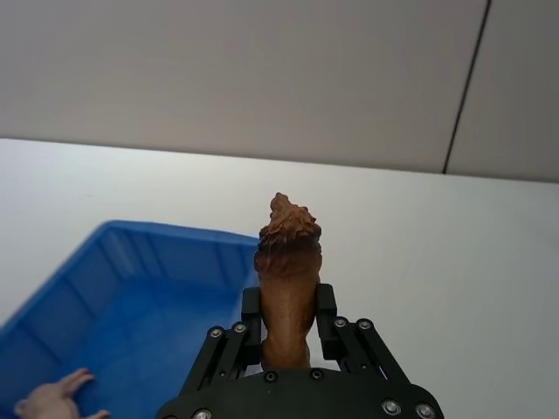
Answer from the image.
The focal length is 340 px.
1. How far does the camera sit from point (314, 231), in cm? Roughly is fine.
About 16 centimeters
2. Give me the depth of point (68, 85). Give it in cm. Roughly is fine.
About 58 centimeters
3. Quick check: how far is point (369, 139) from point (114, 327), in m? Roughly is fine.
About 0.42 meters
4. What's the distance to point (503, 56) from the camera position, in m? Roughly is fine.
About 0.42 meters
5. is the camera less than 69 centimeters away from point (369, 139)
Yes
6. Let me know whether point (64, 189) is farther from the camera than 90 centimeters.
No
